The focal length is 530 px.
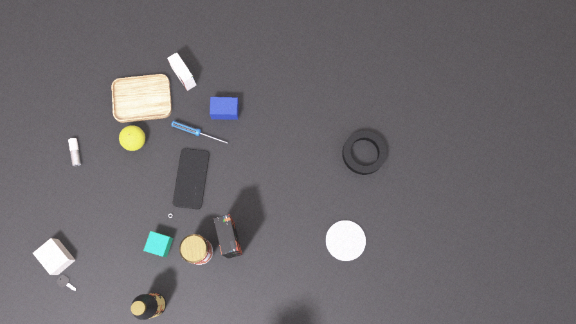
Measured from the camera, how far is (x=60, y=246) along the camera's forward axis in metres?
1.286

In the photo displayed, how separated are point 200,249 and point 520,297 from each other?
806 millimetres

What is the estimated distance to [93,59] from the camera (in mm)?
1428

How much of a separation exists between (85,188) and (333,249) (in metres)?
0.653

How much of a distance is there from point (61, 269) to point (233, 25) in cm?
77.9

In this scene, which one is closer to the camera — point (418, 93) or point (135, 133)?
point (135, 133)

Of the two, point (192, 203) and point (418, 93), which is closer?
point (192, 203)

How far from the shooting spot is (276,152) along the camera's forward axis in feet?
4.551

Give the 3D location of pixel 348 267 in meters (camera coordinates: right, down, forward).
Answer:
(0.151, 0.266, 1.326)

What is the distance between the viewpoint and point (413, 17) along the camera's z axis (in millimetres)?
1487

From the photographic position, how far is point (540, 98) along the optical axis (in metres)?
1.445

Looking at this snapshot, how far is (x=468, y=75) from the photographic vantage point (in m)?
1.453

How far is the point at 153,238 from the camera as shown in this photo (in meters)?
1.278

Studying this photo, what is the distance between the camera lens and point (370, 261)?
133.1 cm

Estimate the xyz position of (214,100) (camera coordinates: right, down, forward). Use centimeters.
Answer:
(-19.1, -15.9, 136.5)

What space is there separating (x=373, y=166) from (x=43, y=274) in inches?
34.26

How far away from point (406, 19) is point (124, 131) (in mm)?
830

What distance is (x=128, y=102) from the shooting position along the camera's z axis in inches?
55.16

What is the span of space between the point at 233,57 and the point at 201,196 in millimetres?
393

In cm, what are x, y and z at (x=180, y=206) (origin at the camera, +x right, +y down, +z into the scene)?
(-27.4, 11.4, 133.9)
